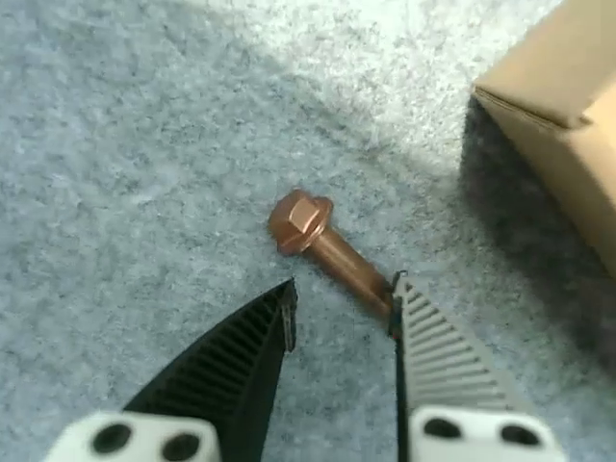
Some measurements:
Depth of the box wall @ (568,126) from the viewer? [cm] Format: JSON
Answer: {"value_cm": 7.4}
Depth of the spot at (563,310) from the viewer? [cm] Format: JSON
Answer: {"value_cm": 14.3}
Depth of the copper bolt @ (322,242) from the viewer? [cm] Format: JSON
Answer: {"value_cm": 12.7}
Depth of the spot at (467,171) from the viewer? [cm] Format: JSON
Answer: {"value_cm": 12.6}
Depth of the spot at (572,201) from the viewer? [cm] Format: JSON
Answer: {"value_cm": 10.9}
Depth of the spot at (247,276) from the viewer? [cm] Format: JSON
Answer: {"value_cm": 14.1}
